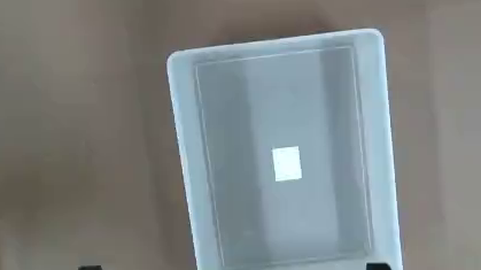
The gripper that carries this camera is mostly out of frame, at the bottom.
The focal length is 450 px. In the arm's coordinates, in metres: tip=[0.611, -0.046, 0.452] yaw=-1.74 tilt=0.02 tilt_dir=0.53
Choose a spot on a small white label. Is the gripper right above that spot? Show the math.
Small white label: at (286, 164)
Spot straight below the gripper: (262, 119)
Gap right in the image ≈ 0.032 m
Gap up in the image ≈ -0.063 m
Image right, in the arm's axes = (cos(yaw), sin(yaw)) = (cos(-1.74), sin(-1.74)) = (-0.168, -0.986)
Image up, in the arm's axes = (-sin(yaw), cos(yaw)) = (0.986, -0.168)
Move = gap right × image right + gap up × image up = 0.032 × (-0.168, -0.986) + (-0.063) × (0.986, -0.168) = (-0.067, -0.021) m
Goal = tip + move = (0.611, -0.046) + (-0.067, -0.021) = (0.544, -0.067) m
Length of the move = √((-0.067)² + (-0.021)²) = 0.070 m
Lined up (within 0.02 m)? 0.070 ≥ 0.02, so no
